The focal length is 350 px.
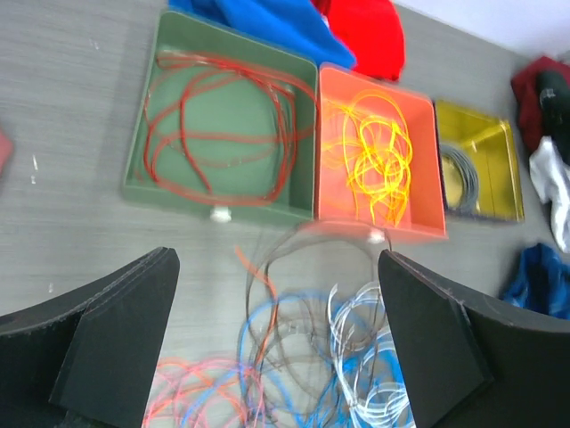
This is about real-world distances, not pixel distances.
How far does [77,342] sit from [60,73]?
37.2cm

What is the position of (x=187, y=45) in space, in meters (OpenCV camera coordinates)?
(-0.113, -0.196, 0.399)

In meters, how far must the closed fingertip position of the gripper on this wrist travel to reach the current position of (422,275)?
0.061

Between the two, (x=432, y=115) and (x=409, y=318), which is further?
(x=432, y=115)

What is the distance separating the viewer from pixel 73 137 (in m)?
0.344

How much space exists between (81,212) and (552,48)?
35.77 inches

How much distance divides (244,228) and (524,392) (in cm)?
34.5

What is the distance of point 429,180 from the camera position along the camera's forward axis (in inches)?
18.68

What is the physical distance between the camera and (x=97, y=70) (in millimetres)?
368

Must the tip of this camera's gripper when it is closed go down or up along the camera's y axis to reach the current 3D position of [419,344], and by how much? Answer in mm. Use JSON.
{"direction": "down", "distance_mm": 22}

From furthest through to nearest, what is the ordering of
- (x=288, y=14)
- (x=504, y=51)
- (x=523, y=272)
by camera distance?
(x=504, y=51) > (x=523, y=272) > (x=288, y=14)

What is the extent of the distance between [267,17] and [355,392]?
1.462 ft

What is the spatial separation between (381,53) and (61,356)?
1.754 ft

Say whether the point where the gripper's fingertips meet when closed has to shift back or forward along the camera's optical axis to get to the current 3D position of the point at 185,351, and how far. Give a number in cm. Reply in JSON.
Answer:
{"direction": "forward", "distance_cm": 19.3}

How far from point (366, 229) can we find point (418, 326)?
0.303m

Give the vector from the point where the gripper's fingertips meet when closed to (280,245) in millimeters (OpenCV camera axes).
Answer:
(-3, 16, 260)

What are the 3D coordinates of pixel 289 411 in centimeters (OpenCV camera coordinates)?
(0.4, 20.8, 37.0)

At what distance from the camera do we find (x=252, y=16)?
0.395 m

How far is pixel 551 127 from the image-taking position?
608 mm

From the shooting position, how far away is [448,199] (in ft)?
1.775

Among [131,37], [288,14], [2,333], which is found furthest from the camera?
[288,14]

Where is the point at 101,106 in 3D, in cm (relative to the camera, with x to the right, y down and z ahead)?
(-19.2, -11.4, 36.2)

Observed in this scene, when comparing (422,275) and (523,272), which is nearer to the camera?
(422,275)

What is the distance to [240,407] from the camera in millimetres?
351

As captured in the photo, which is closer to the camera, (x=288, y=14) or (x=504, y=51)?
(x=288, y=14)

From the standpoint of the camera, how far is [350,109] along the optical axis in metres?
0.496

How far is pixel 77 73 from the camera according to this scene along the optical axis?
0.359 metres
